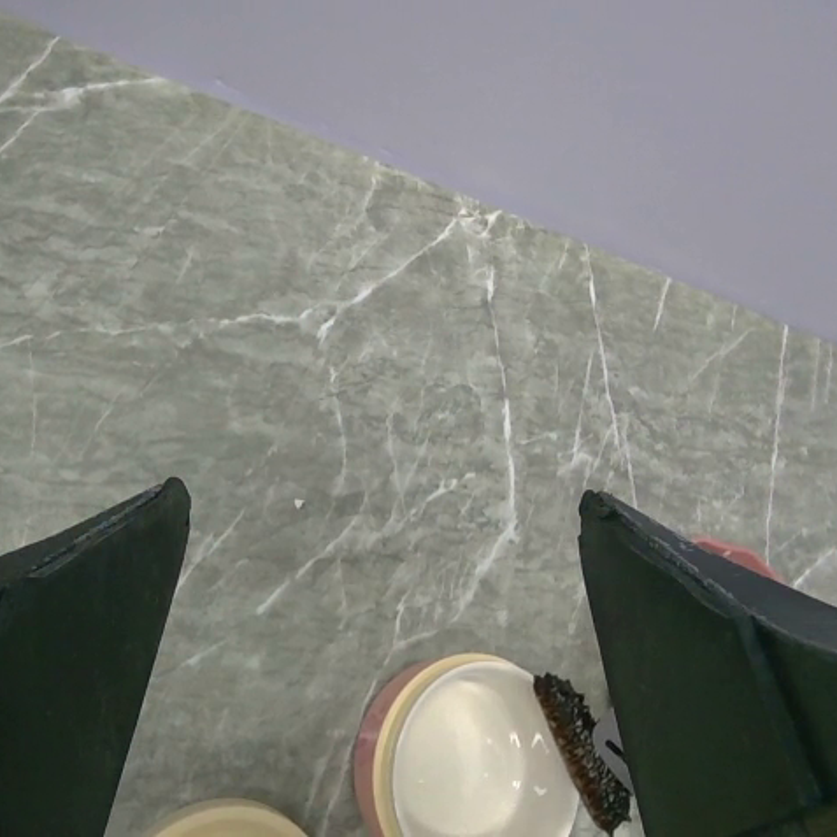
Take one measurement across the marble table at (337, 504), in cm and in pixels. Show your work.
Actual size ≈ 43.1 cm
Endpoints: (225, 795), (456, 199)
Size in the image = √((456 − 225)² + (795 − 199)²) = 639 px
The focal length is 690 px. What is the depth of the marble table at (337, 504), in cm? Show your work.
Depth = focal length × actual size ÷ size in the image = 690 × 43.1 ÷ 639 = 46.5 cm
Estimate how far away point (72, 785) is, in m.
0.101
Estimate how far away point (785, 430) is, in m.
0.616
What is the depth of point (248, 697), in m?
0.363
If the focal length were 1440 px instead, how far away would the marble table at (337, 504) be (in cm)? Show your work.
Depth = focal length × actual size ÷ size in the image = 1440 × 43.1 ÷ 639 = 97.1 cm
